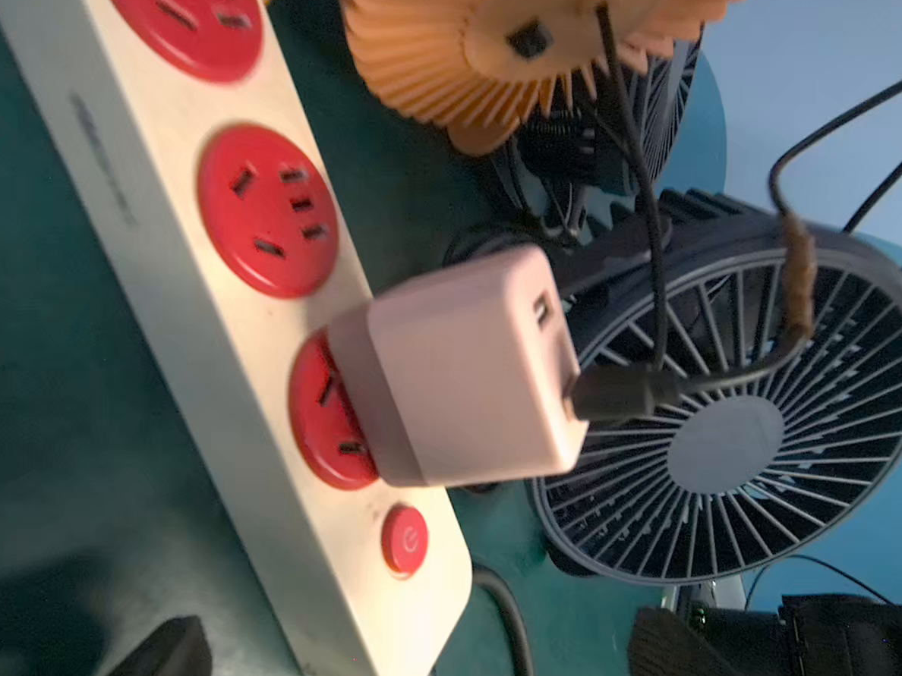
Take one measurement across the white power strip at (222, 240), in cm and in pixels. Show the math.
Physical size ~ 4.6 cm
Edge pixels: (122, 286), (328, 192)
Apparent size = sqrt((328 - 122)**2 + (286 - 192)**2) = 226 px
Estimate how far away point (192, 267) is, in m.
0.091
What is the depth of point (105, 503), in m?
0.097
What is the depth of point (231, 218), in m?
0.095
